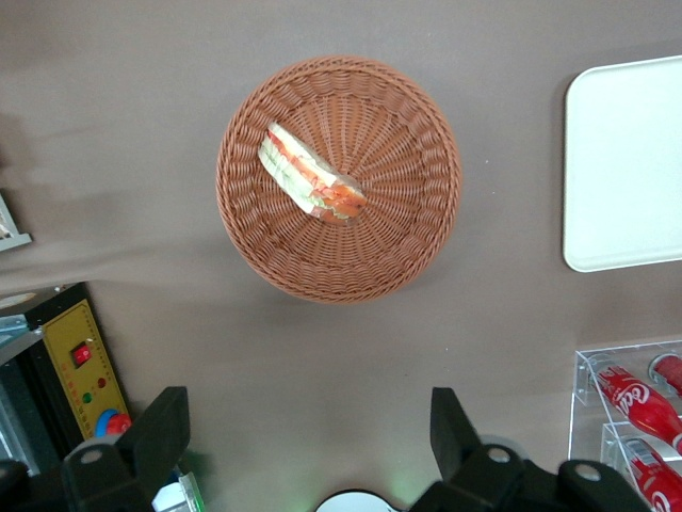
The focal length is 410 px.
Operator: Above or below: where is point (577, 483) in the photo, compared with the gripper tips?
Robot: below
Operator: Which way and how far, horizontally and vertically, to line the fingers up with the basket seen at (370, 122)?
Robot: right: 0.047 meters, up: 0.165 meters
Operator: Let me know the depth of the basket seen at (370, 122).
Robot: 0.513 meters
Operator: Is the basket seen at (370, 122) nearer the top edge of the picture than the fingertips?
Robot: yes
